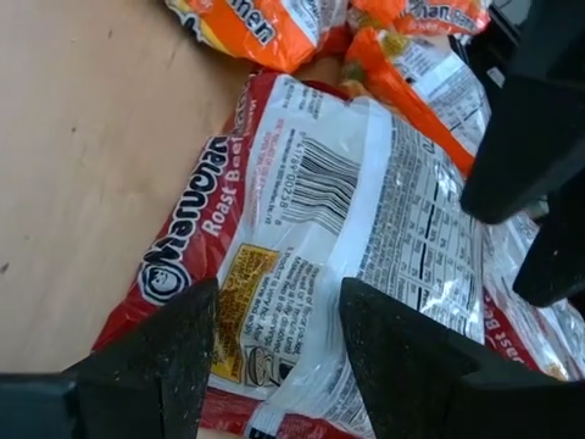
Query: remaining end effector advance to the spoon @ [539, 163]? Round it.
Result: I can't spot any spoon.
Query: Where in the image do you see a red-and-white roast beef packet, and how far from the camera (in millimetres)?
Result: [335, 244], 117 mm
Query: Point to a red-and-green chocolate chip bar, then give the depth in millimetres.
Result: No red-and-green chocolate chip bar in view, so I can't say.
